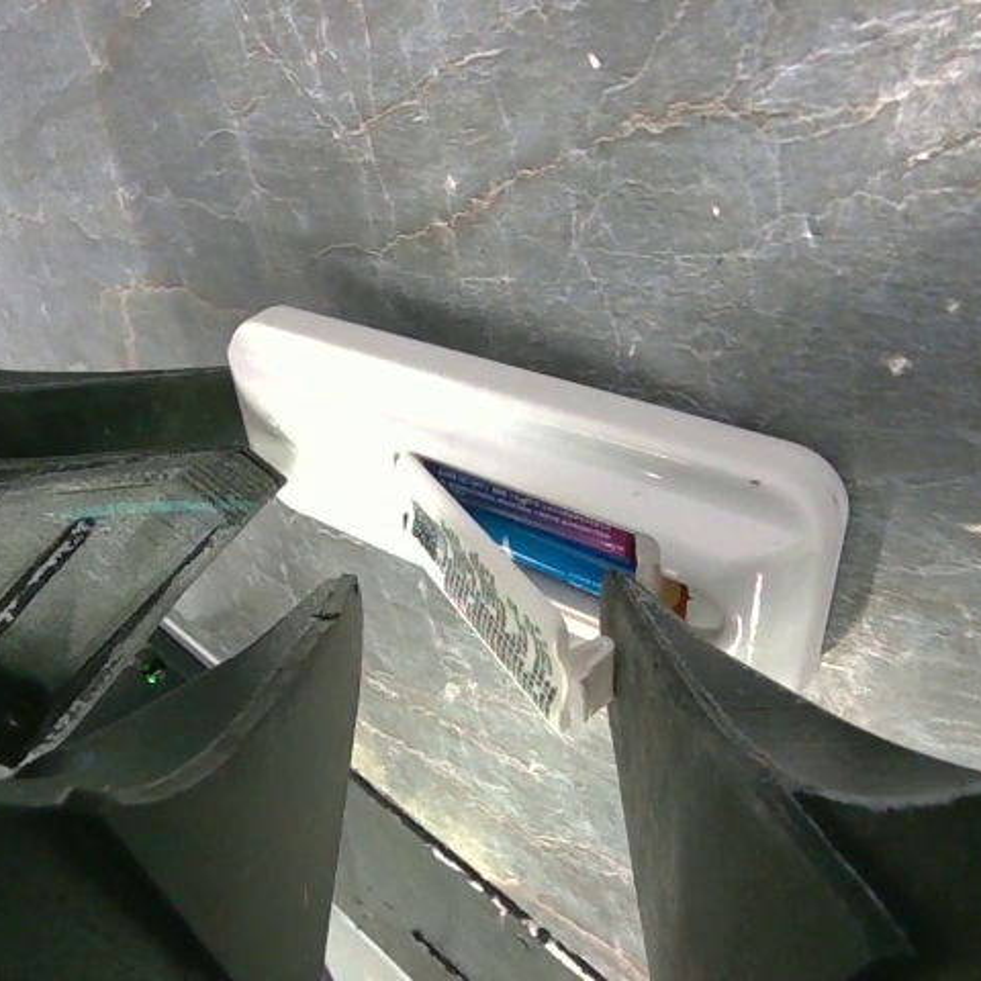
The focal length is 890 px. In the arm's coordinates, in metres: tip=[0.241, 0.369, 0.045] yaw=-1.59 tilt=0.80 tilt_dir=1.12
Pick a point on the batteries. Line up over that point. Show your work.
Batteries: pixel (556, 554)
Spot straight below the gripper: (485, 591)
Offset right in the picture ≈ 0.004 m
Offset up in the picture ≈ 0.002 m
Picture right, in the arm's axes = (cos(yaw), sin(yaw)) = (cos(-1.59), sin(-1.59)) = (-0.019, -1.000)
Picture up, in the arm's axes = (-sin(yaw), cos(yaw)) = (1.000, -0.019)
Move = offset right · picture right + offset up · picture up = 0.004 · (-0.019, -1.000) + 0.002 · (1.000, -0.019) = (0.002, -0.004) m
New position = tip + move = (0.241, 0.369) + (0.002, -0.004) = (0.243, 0.365) m
Length of the move = √(0.002² + (-0.004)²) = 0.004 m
Lined up already (within 0.02 m)? 0.004 < 0.02, so yes
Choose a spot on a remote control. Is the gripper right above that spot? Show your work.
Remote control: pixel (548, 438)
Spot straight below the gripper: (485, 591)
Offset right in the picture ≈ -0.001 m
Offset up in the picture ≈ 0.021 m
Picture right, in the arm's axes = (cos(yaw), sin(yaw)) = (cos(-1.59), sin(-1.59)) = (-0.019, -1.000)
Picture up, in the arm's axes = (-sin(yaw), cos(yaw)) = (1.000, -0.019)
Move = offset right · picture right + offset up · picture up = -0.001 · (-0.019, -1.000) + 0.021 · (1.000, -0.019) = (0.021, 0.001) m
New position = tip + move = (0.241, 0.369) + (0.021, 0.001) = (0.262, 0.370) m
Length of the move = √(0.021² + 0.001²) = 0.021 m
Lined up (within 0.02 m)? 0.021 ≥ 0.02, so no
